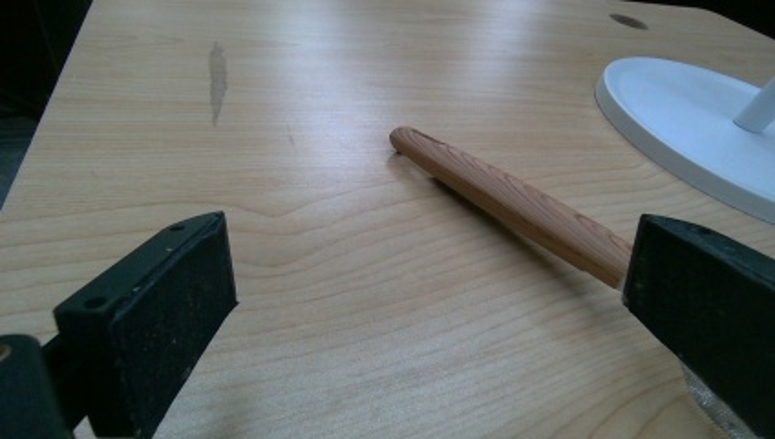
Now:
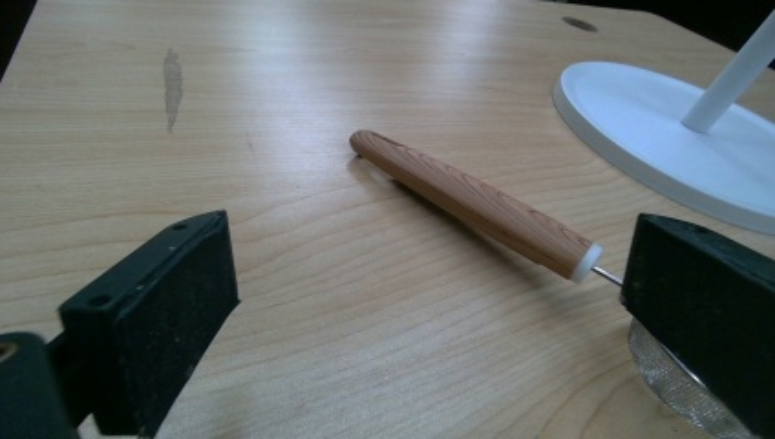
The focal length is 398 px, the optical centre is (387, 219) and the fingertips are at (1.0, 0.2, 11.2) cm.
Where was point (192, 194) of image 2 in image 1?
[235, 186]
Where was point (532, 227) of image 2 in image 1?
[578, 232]
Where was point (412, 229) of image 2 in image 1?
[451, 229]
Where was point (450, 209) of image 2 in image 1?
[491, 210]
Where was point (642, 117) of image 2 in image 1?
[693, 118]
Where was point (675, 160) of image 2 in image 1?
[732, 163]
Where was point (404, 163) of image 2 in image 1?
[445, 161]
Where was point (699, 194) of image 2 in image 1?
[763, 202]
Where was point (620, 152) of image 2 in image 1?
[671, 154]
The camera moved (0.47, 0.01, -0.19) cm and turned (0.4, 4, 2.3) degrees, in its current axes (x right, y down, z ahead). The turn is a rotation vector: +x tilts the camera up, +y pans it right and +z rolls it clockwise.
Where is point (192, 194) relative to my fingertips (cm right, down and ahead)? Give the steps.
Match in image 1: (235, 186)
Lens distortion: small
With the camera's turn undone = (235, 186) rotated by (-0.4, -4, -2.3) degrees = (201, 195)
Disparity in x = 201 − 192 = 9 px, too small to triangulate
Depth ≈ 16.3 cm
Right of the camera = (x − centre x) × depth / focal length = (192 − 387) × 16.3 / 398 = -8.0 cm
Down from the camera = (y − centre y) × depth / focal length = (194 − 219) × 16.3 / 398 = -1.0 cm
From the fingertips = (right, down, depth) − fingertips = (-8.0, -1.0, 16.3) − (1.0, 0.2, 11.2) = (-9.0, -1.2, 5.1) cm
Is that point where the fingertips would close? no
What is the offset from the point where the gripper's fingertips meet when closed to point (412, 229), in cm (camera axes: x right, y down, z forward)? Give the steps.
Match in image 1: (451, 229)
Lens distortion: small
With the camera's turn undone = (451, 229) rotated by (-0.4, -4, -2.3) degrees = (423, 230)
Disparity in x = 423 − 412 = 11 px
Pixels from centre = 423 − 387 = 36 px
Depth = (focal length × move right − pixels from centre × move ahead) / disparity = (398 × 0.47 − 36 × (-0.19)) / 11 = (187.06 − (-6.84)) / 11 = 193.9 / 11 = 17.6 cm
Right of the camera = (x − centre x) × depth / focal length = (412 − 387) × 17.6 / 398 = 1.1 cm
Down from the camera = (y − centre y) × depth / focal length = (229 − 219) × 17.6 / 398 = 0.4 cm
From the fingertips = (right, down, depth) − fingertips = (1.1, 0.4, 17.6) − (1.0, 0.2, 11.2) = (0.1, 0.2, 6.4) cm
Is that point where the fingertips would close? no
